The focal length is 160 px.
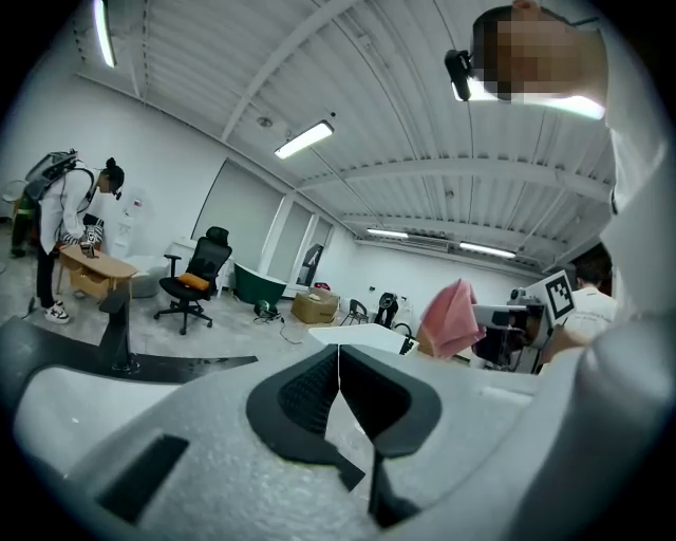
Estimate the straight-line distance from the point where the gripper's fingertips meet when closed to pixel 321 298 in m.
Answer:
3.274

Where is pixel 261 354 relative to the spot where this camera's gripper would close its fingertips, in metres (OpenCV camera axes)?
(-0.858, 0.940, 1.425)

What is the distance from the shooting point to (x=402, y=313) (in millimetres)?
4099

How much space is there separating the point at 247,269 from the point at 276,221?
1.348 metres

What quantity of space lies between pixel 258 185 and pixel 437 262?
503.4 centimetres

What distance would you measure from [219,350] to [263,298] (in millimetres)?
1787

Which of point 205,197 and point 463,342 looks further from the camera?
point 205,197

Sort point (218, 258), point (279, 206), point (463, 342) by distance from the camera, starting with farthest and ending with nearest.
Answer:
point (279, 206) > point (218, 258) > point (463, 342)

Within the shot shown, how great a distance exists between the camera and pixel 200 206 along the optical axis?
2.342 meters

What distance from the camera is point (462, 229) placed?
275.0 cm

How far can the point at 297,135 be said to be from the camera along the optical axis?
167.0 cm

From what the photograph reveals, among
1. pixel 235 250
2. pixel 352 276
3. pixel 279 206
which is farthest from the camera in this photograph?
pixel 352 276

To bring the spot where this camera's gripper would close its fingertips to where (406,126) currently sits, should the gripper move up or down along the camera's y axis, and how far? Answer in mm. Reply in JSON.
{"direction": "up", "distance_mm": 1628}

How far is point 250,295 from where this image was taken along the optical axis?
2.823 m

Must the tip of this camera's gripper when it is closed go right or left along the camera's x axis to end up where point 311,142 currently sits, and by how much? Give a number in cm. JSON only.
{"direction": "left", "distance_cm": 34.8}

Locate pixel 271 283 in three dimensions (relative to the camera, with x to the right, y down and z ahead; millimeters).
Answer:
(-1340, 377, 3081)

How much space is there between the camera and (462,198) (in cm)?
210.4

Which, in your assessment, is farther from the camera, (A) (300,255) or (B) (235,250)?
(A) (300,255)

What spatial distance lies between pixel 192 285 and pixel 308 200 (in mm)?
3438

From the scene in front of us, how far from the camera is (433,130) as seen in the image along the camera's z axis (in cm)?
129.0

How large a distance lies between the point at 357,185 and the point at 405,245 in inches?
96.99

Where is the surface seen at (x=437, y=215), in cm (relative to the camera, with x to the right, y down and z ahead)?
(206.0, -103.8, 291.2)

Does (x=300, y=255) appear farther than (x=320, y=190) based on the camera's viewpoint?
Yes

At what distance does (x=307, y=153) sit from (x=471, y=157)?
249.0cm

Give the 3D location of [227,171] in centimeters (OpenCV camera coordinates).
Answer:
(-225.4, -191.0, 259.7)

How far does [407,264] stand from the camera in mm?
4611

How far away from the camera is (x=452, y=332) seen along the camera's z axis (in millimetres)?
179
